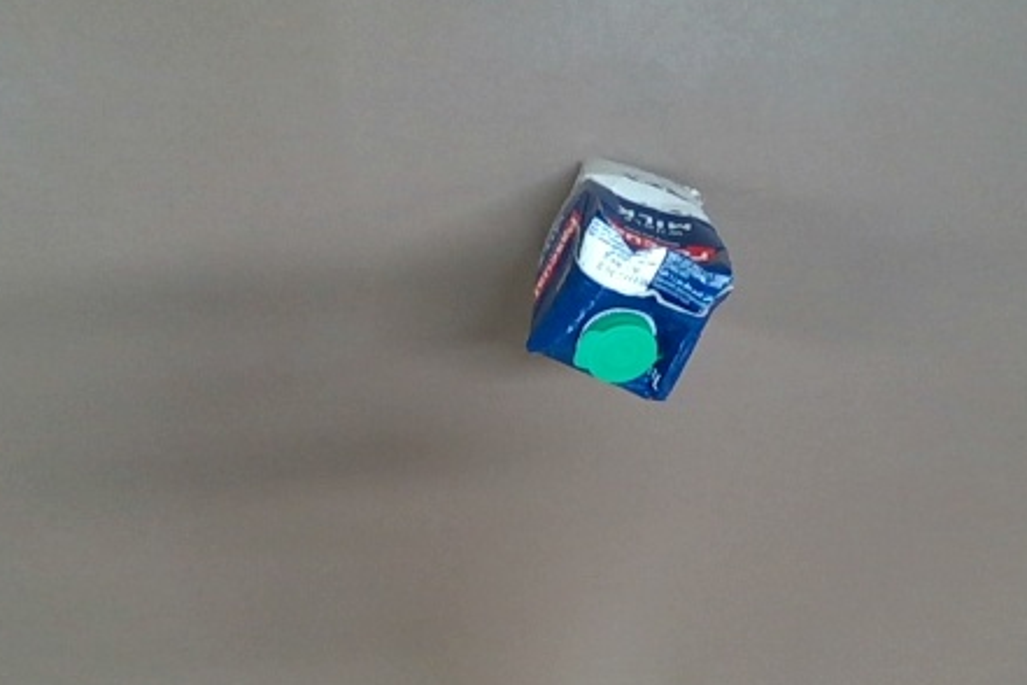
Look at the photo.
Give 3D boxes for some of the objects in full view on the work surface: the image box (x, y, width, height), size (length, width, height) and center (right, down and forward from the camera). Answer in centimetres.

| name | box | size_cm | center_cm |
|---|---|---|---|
| blue milk carton | [526, 161, 208, 240] | [8.5, 7.0, 20.7] | [5.0, -4.5, 46.4] |

